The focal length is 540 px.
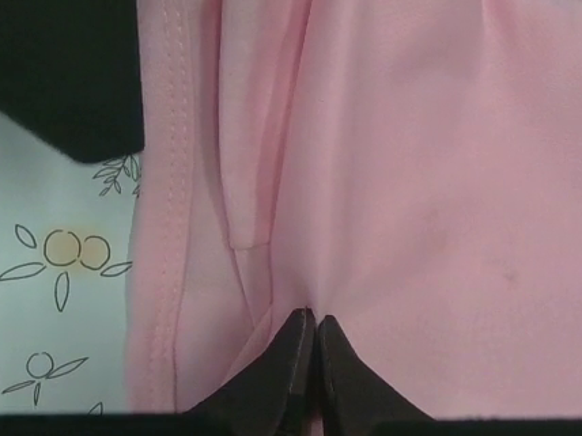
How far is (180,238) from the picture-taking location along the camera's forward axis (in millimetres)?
154

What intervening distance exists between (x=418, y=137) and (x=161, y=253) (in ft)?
0.292

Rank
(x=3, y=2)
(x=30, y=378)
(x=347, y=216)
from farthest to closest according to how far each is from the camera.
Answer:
(x=347, y=216)
(x=30, y=378)
(x=3, y=2)

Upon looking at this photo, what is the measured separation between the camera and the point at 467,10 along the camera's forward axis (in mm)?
179

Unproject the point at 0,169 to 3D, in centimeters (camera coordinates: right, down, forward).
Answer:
(-7.2, -1.2, 13.6)

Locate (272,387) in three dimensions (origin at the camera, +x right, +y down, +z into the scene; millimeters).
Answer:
(-3, 29, 88)

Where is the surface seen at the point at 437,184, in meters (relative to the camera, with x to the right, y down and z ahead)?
(0.050, -0.011, 0.180)

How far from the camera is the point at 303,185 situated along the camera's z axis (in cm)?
15.3

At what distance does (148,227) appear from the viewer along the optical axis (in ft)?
0.493

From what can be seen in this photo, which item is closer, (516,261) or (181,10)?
(181,10)

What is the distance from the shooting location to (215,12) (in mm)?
154

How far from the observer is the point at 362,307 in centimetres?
17.0

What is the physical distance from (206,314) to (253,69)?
0.072m

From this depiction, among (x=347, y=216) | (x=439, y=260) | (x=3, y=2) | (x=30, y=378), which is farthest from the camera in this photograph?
(x=439, y=260)

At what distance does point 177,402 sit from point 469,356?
0.342 ft

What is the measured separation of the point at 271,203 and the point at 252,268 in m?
0.020

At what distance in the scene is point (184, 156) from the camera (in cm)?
15.3

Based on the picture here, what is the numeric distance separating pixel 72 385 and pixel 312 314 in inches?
2.67

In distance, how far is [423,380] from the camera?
0.180 m

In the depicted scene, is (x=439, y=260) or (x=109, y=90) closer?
(x=109, y=90)

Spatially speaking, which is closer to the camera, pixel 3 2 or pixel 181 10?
pixel 3 2

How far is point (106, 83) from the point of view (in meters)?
0.083

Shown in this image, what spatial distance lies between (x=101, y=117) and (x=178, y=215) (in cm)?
7.1
